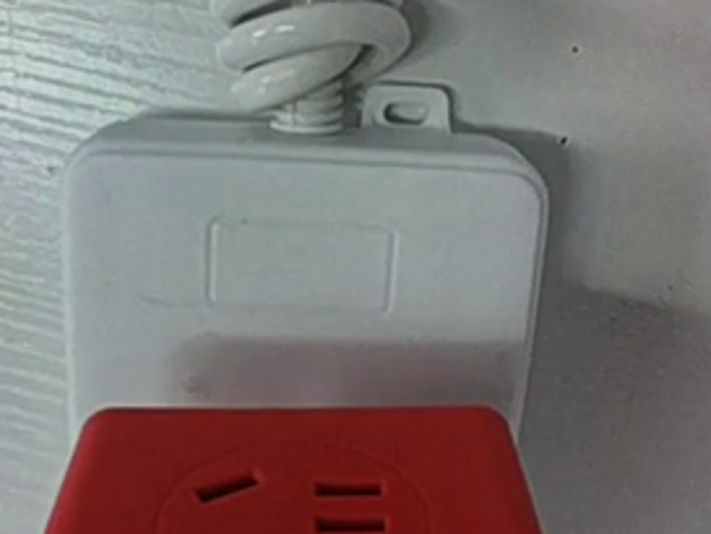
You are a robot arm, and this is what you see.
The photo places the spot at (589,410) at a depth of 18cm.
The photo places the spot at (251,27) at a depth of 14cm.
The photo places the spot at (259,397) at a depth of 14cm.
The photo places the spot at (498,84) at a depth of 16cm.
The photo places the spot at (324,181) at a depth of 14cm.
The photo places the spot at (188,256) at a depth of 14cm.
